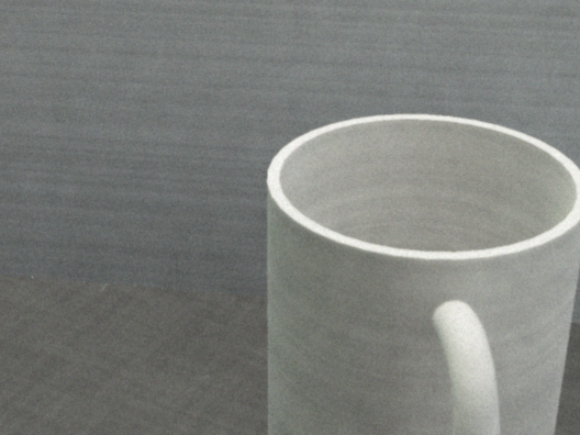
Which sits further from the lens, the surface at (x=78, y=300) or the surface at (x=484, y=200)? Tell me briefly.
The surface at (x=78, y=300), I'd say.
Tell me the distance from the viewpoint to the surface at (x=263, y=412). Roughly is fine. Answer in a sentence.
I'd estimate 0.35 m.
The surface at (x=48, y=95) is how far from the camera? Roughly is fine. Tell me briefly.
Looks like 0.38 m.
